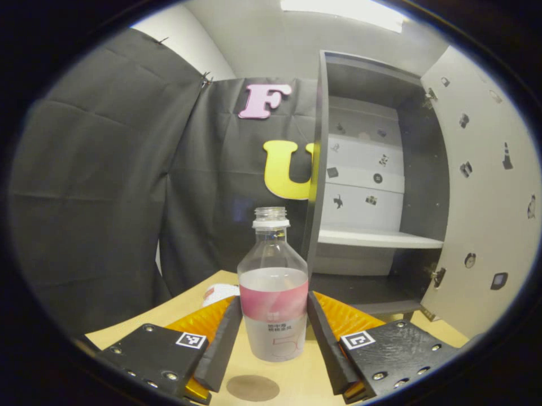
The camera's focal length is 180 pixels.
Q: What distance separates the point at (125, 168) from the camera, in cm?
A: 63.3 cm
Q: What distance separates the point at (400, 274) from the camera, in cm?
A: 48.3 cm
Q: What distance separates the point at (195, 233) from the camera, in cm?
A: 90.8 cm
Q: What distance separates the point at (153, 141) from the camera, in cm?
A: 76.8 cm
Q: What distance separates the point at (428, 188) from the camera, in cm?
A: 41.1 cm
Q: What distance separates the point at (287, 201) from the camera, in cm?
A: 84.0 cm
